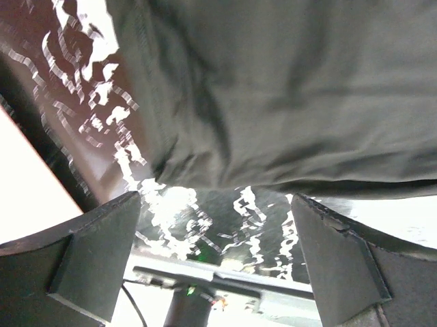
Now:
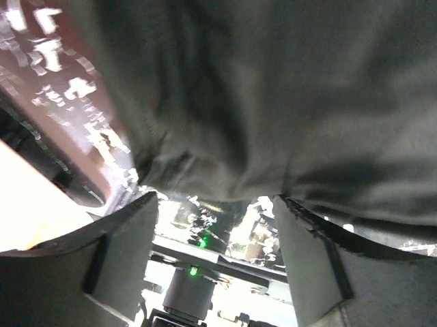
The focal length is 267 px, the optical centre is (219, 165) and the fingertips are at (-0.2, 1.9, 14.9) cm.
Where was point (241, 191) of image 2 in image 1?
[228, 178]
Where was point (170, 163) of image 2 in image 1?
[178, 163]
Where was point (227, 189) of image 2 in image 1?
[218, 176]
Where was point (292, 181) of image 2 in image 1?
[261, 168]
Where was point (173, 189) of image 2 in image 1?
[179, 184]
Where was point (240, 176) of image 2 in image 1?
[227, 165]
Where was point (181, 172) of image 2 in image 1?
[186, 170]
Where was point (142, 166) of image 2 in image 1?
[157, 168]
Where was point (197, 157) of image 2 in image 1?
[197, 155]
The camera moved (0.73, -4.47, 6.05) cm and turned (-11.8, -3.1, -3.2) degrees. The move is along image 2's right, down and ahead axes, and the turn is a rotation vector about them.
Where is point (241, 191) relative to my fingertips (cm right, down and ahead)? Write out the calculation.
Match in image 1: (228, 178)
Lens distortion: small
With the camera's turn undone = (228, 178) rotated by (11.8, 3.1, 3.2) degrees = (244, 124)
Shift in y = 124 - 191 = -67 px
Pixels from centre = 124 - 165 = -41 px
Depth = (focal length * move down - pixels from centre * move ahead) / shift = (267 * (-4.47) - (-41) * 6.05) / (-67) = (-1193.49 - (-248.05)) / (-67) = -945.44 / (-67) = 14.1 cm
Right of the camera = (x - centre x) * depth / focal length = (241 - 219) * 14.1 / 267 = 1.2 cm
Down from the camera = (y - centre y) * depth / focal length = (191 - 165) * 14.1 / 267 = 1.4 cm
Offset = (right, down, depth) - fingertips = (1.2, 1.4, 14.1) - (-0.2, 1.9, 14.9) = (1.4, -0.5, -0.8) cm
If I closed now, would that point be between the fingertips? maybe
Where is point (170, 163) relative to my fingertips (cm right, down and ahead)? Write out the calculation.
Match in image 1: (178, 163)
Lens distortion: small
With the camera's turn undone = (178, 163) rotated by (11.8, 3.1, 3.2) degrees = (194, 105)
Shift in y = 105 - 163 = -58 px
Pixels from centre = 105 - 165 = -60 px
Depth = (focal length * move down - pixels from centre * move ahead) / shift = (267 * (-4.47) - (-60) * 6.05) / (-58) = (-1193.49 - (-363)) / (-58) = -830.49 / (-58) = 14.3 cm
Right of the camera = (x - centre x) * depth / focal length = (170 - 219) * 14.3 / 267 = -2.6 cm
Down from the camera = (y - centre y) * depth / focal length = (163 - 165) * 14.3 / 267 = -0.1 cm
Offset = (right, down, depth) - fingertips = (-2.6, -0.1, 14.3) - (-0.2, 1.9, 14.9) = (-2.4, -2.0, -0.6) cm
If I closed now, would that point be between the fingertips? maybe
